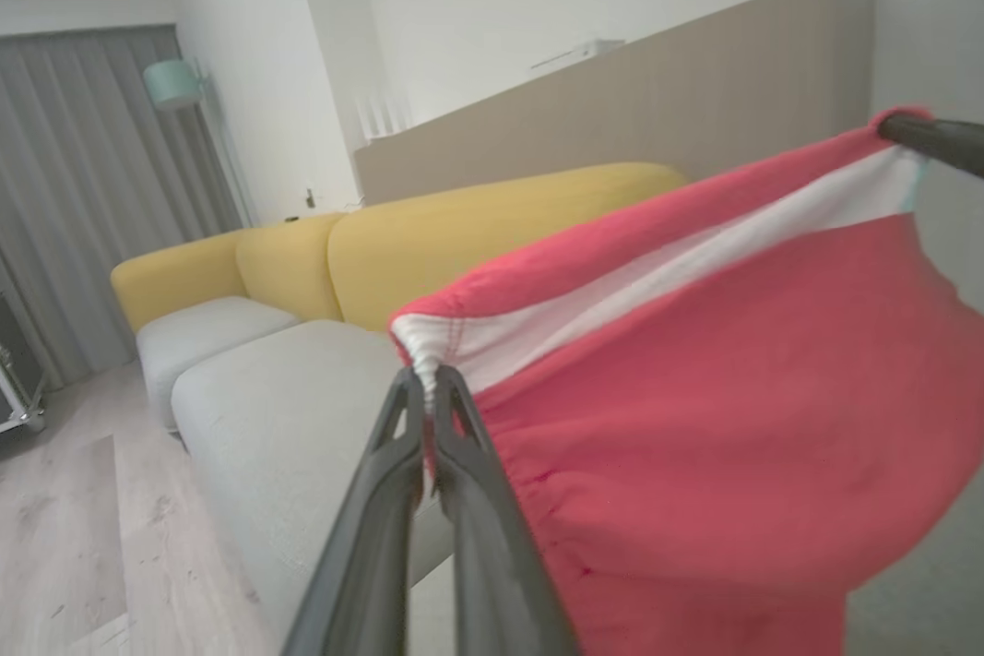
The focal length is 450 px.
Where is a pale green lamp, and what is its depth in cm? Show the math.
Pixel: (171, 83)
Edge pixels: (146, 90), (200, 78)
Apparent span = √((200 − 146)² + (90 − 78)²) = 55 px
Real span ≈ 30.8 cm
Distance from the camera = focal length × real span ÷ apparent span = 450 × 30.8 ÷ 55 = 252.0 cm
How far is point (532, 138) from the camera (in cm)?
110.3
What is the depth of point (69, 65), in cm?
264.0
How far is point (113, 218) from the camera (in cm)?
287.4
